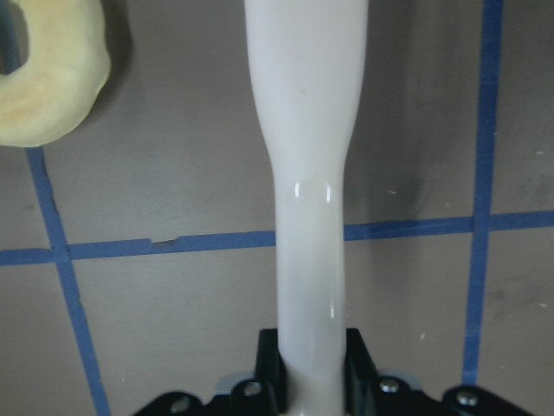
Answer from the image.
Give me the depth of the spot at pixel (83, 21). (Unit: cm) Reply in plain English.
17.9 cm or so.
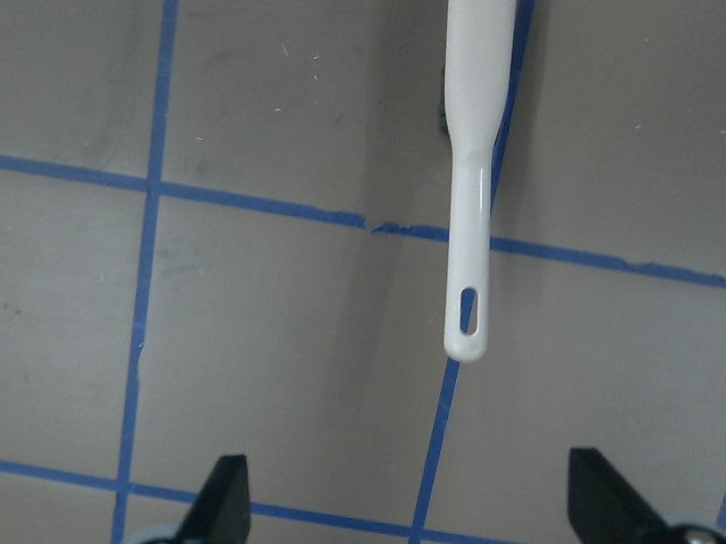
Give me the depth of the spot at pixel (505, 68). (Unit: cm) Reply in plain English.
30.7 cm or so.
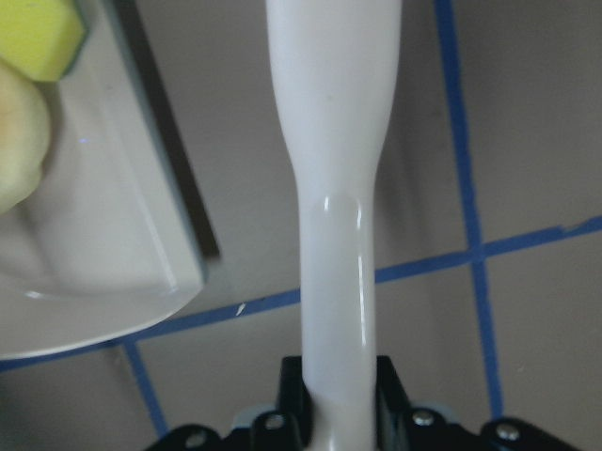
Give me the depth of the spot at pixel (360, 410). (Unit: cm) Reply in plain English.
12.9 cm or so.
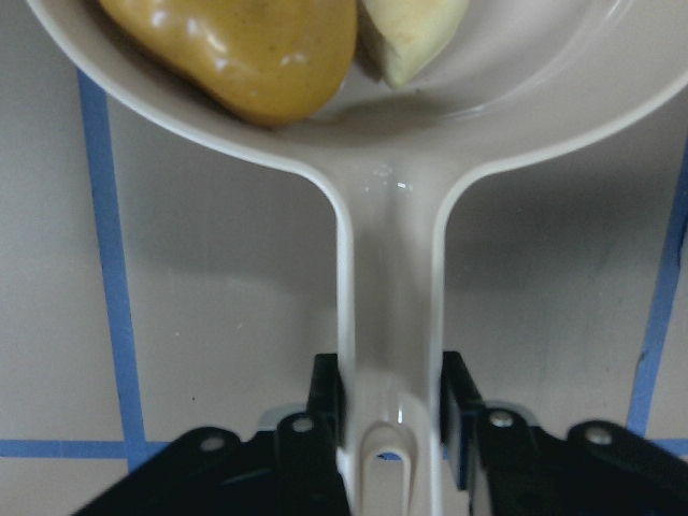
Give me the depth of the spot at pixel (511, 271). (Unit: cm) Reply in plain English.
21.6 cm or so.
